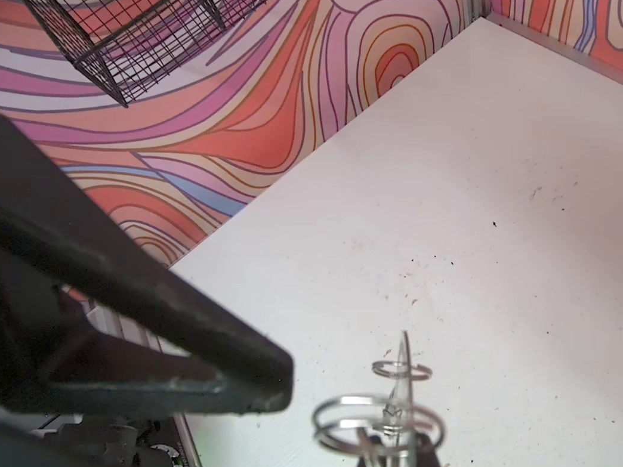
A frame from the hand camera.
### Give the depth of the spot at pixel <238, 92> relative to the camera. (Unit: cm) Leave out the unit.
61.5

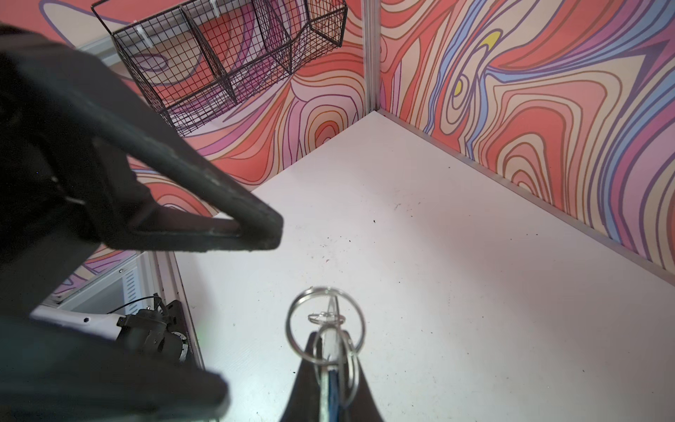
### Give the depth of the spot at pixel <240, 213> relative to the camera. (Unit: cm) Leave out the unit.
7.6

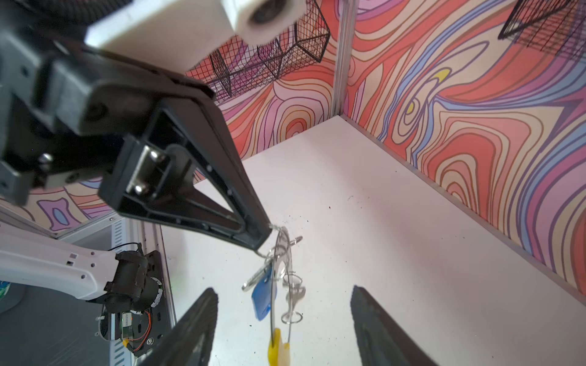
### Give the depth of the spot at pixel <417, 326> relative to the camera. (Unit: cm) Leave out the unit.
38.9

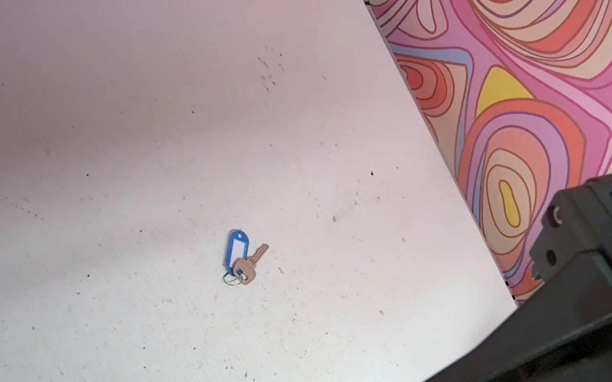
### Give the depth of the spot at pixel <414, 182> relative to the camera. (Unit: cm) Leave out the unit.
66.3

